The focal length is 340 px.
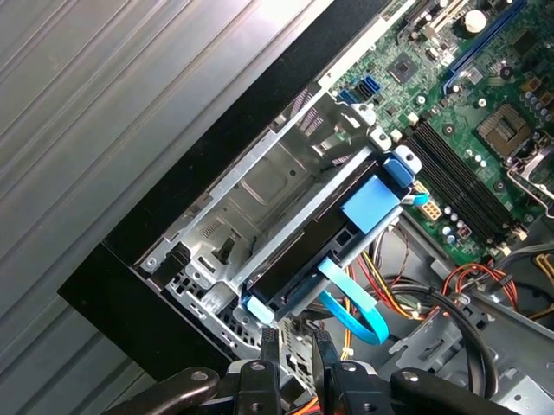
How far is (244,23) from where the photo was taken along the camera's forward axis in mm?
326

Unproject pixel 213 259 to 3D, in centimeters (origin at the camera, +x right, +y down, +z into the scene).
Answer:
(-4.0, 3.0, 21.3)

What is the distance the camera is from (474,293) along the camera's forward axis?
0.31 m

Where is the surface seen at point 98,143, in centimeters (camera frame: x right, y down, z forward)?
(-17.5, -6.7, 33.2)

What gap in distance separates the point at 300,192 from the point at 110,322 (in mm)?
210

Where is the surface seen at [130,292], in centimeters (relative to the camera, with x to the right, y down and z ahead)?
(-7.2, 4.0, 16.7)

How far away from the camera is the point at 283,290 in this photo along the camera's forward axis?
0.625 ft

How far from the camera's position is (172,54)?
32.6 cm

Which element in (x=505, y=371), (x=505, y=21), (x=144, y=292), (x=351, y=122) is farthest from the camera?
(x=505, y=21)

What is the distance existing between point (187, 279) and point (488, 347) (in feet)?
0.78

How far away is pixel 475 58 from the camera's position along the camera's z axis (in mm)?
315

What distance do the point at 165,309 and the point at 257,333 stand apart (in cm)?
5.1

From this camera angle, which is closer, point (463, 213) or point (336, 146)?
point (336, 146)

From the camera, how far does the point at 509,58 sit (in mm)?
316

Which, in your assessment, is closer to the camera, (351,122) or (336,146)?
(351,122)

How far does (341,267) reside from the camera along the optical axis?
189 mm

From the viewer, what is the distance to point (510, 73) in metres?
0.32

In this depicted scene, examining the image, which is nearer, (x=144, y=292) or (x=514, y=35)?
(x=144, y=292)

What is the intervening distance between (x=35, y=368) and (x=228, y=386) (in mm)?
359

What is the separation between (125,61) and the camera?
32.5 cm

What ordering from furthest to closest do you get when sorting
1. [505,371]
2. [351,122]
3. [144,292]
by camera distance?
[505,371] > [351,122] > [144,292]

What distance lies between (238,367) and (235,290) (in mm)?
76

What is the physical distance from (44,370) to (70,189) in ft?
0.62
